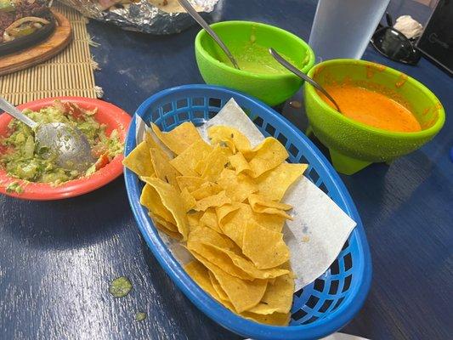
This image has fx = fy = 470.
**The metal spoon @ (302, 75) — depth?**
416 millimeters

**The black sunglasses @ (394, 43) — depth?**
622 millimeters

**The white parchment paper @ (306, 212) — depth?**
389 millimeters

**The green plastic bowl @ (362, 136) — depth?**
385 millimeters

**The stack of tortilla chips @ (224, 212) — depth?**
363 millimeters

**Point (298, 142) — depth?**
417 millimeters

